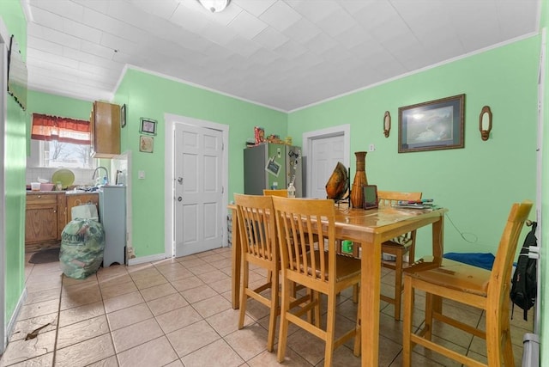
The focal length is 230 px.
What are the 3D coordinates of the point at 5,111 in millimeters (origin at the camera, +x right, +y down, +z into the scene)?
(-1713, -459, 1459)

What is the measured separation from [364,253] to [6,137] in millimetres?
2272

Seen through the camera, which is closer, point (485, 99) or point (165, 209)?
point (485, 99)

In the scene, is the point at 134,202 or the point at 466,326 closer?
the point at 466,326

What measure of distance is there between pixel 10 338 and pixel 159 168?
208 centimetres

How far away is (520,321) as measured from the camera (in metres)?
1.80

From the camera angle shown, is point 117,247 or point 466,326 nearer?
point 466,326

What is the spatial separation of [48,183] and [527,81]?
6.69 metres

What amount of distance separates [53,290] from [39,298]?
0.18 meters

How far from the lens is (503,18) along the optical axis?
2055 mm

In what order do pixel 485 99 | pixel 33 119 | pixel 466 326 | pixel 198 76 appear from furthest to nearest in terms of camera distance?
1. pixel 33 119
2. pixel 198 76
3. pixel 485 99
4. pixel 466 326

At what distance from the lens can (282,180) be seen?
159 inches

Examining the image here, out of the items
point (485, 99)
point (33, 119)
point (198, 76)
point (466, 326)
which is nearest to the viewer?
point (466, 326)

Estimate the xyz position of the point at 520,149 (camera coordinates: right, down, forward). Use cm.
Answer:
(250, -34, 233)

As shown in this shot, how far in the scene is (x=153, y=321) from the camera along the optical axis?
5.86 feet

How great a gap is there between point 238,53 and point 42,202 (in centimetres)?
375

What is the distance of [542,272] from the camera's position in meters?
1.14

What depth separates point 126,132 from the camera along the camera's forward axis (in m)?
3.07

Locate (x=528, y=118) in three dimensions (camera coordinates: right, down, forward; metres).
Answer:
(2.52, -0.65, 2.27)

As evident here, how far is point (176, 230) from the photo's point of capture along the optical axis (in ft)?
10.9

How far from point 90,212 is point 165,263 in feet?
4.14

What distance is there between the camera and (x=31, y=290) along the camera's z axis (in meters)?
2.26

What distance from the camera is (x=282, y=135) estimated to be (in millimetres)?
4785
